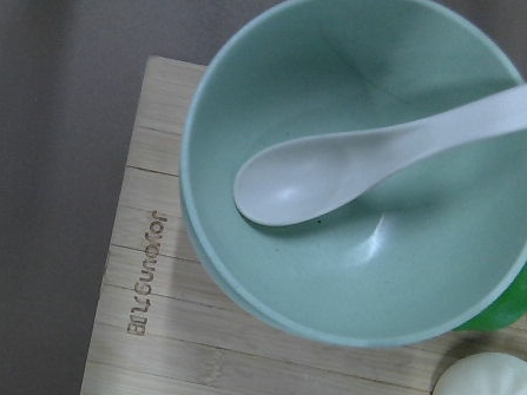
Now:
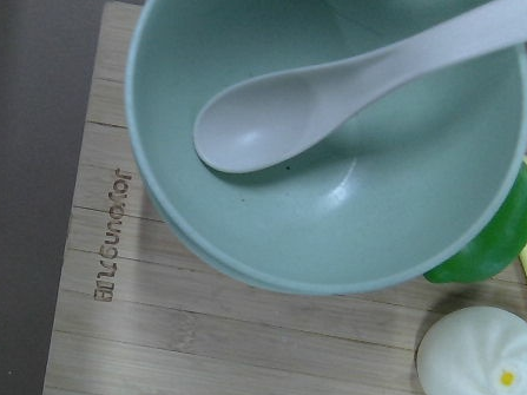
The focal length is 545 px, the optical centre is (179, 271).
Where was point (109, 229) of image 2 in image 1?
[144, 267]
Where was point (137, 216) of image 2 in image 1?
[171, 256]
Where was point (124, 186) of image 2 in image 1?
[159, 228]
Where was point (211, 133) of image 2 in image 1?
[250, 188]
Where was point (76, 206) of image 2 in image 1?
[113, 245]
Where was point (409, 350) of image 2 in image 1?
[425, 391]
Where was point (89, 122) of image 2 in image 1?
[128, 166]
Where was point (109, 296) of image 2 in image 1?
[141, 330]
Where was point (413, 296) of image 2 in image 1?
[429, 340]
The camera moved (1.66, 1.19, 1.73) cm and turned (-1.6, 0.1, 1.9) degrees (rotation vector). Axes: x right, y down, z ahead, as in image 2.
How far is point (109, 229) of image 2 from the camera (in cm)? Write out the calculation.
Same point in image 1: (144, 267)
Lens distortion: small
With the camera's turn undone = (144, 267) rotated by (1.6, -0.1, -1.9) degrees = (143, 253)
Parallax in x = 143 − 109 = 34 px
Pixels from centre = 143 − 179 = -36 px
Depth = (focal length × move right − pixels from centre × move ahead) ÷ parallax = (545 × 1.66 − (-36) × 1.73) ÷ 34 = (904.7 − (-62.28)) ÷ 34 = 966.98 ÷ 34 = 28.4 cm
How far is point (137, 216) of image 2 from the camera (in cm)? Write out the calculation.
Same point in image 1: (171, 256)
Lens distortion: small
With the camera's turn undone = (171, 256) rotated by (1.6, -0.1, -1.9) degrees = (169, 241)
Parallax in x = 169 − 137 = 32 px
Pixels from centre = 169 − 179 = -10 px
Depth = (focal length × move right − pixels from centre × move ahead) ÷ parallax = (545 × 1.66 − (-10) × 1.73) ÷ 32 = (904.7 − (-17.3)) ÷ 32 = 922 ÷ 32 = 28.8 cm
